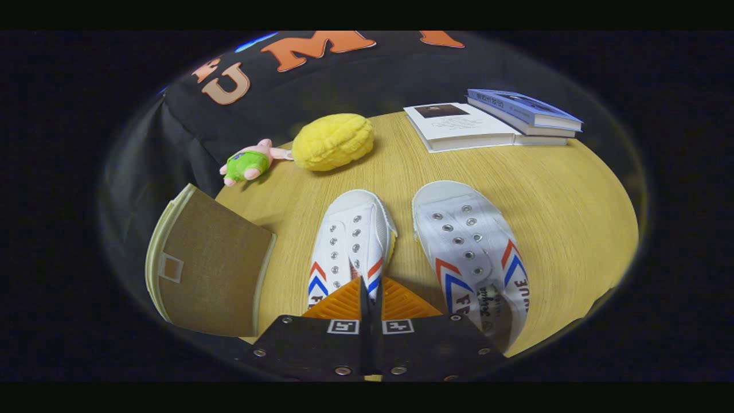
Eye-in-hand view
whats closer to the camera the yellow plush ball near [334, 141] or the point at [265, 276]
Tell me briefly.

The point at [265, 276].

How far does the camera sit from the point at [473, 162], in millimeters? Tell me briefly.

Looks like 253 millimeters.

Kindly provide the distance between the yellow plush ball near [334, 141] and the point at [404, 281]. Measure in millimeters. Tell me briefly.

~241 millimeters

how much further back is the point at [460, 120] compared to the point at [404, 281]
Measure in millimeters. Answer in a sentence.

I'd say 118 millimeters.

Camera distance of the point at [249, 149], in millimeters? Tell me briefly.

388 millimeters.

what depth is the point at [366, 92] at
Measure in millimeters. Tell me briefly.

About 521 millimeters from the camera.

